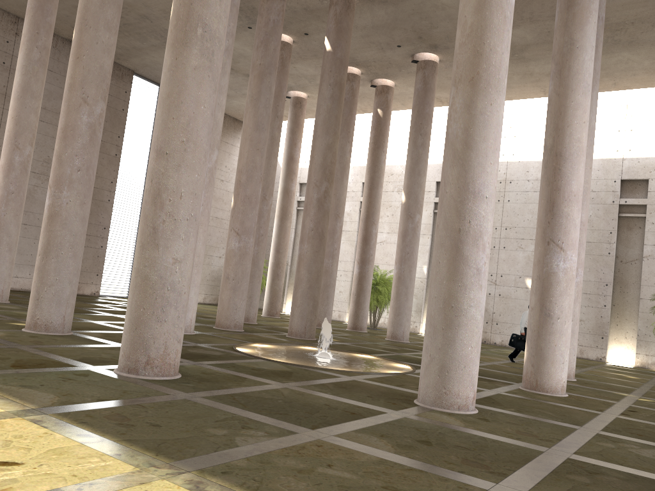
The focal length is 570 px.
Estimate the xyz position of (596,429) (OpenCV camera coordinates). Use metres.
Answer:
(3.63, 2.48, 7.66)

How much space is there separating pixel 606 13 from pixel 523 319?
9331 millimetres

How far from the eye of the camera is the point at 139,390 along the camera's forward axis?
258 inches

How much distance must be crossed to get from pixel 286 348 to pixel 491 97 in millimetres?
7629

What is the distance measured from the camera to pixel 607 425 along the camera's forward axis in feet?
26.5

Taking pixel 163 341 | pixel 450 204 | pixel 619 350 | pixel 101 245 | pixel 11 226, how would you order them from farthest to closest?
pixel 101 245, pixel 619 350, pixel 11 226, pixel 450 204, pixel 163 341

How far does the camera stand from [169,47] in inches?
308

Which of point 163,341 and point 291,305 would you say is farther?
point 291,305

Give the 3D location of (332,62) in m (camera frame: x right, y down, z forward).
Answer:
(0.16, -5.42, 16.77)

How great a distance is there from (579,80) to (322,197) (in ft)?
25.0

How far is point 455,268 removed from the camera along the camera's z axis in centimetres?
780

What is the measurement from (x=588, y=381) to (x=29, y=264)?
20555mm

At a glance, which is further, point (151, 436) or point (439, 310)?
point (439, 310)

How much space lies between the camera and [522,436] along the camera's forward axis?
21.7ft

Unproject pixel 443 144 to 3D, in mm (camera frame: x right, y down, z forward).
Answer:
(5621, -4877, 27463)

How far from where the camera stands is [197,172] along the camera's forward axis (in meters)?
7.76

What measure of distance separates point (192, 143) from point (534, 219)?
790 inches

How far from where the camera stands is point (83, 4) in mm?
11041

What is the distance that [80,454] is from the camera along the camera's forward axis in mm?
4119

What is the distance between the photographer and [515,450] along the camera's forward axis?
19.3 ft

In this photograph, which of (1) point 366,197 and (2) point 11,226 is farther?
(1) point 366,197

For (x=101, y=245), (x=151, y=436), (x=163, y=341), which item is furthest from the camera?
(x=101, y=245)

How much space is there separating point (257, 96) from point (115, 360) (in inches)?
402
